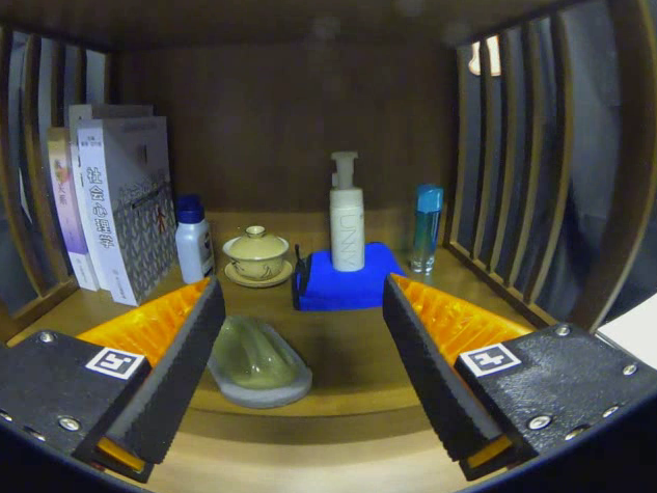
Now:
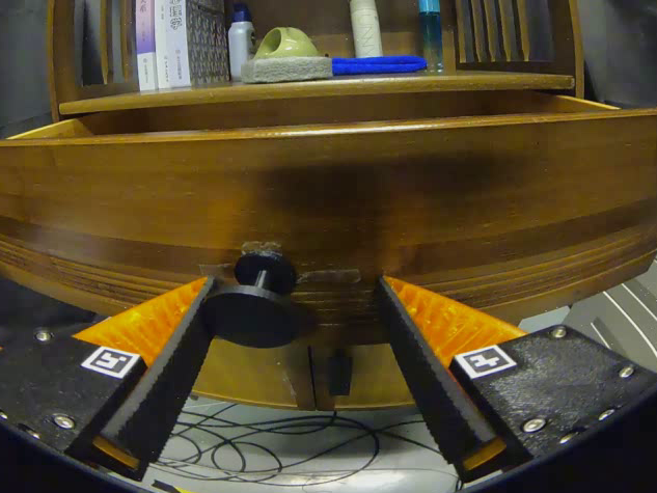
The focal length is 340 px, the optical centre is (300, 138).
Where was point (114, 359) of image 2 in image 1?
on the gripper
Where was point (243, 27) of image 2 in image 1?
[194, 232]
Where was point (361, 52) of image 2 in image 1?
[339, 258]
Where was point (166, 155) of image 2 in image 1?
out of view
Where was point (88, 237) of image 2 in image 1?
out of view
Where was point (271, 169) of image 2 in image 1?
out of view
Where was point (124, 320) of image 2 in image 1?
on the gripper
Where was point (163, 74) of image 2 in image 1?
[101, 282]
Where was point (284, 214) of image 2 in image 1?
out of view
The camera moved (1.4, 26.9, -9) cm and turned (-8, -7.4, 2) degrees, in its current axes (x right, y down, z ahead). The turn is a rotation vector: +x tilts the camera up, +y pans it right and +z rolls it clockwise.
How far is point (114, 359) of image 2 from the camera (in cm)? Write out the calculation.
Same point in image 1: it moves with the camera, so can't triangulate
Depth by eye ≈ 6.1 cm
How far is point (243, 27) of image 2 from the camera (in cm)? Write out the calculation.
Same point in image 1: (194, 232)
Lens distortion: too large to triangulate
Depth by eye ≈ 48.5 cm
